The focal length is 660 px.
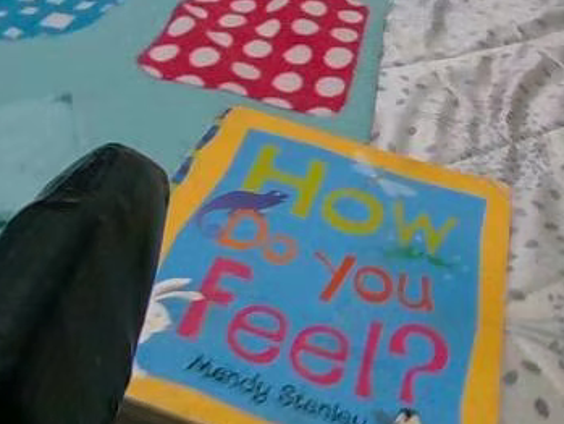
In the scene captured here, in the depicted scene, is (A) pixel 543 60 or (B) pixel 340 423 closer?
(B) pixel 340 423

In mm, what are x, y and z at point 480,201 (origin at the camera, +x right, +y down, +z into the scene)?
(107, -5, 348)

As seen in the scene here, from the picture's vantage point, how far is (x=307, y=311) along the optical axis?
279mm

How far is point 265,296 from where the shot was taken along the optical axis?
0.282 meters

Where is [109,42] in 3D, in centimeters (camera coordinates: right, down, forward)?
(-11.2, -11.0, 43.4)

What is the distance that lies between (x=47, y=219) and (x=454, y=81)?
0.405 metres

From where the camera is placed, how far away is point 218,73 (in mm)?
417

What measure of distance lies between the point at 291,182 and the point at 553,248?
0.457 ft

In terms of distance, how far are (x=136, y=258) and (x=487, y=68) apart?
1.367 ft

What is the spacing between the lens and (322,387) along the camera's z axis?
0.251 m

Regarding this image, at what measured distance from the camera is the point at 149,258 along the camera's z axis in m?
0.095

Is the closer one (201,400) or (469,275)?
(201,400)

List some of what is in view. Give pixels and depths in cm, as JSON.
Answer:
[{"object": "book", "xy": [332, 298], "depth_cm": 28.6}]

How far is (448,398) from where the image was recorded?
25.5cm

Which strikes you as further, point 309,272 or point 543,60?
point 543,60

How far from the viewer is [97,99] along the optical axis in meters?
0.385

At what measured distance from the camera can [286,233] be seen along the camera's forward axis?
12.32 inches

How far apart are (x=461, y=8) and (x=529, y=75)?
99 millimetres
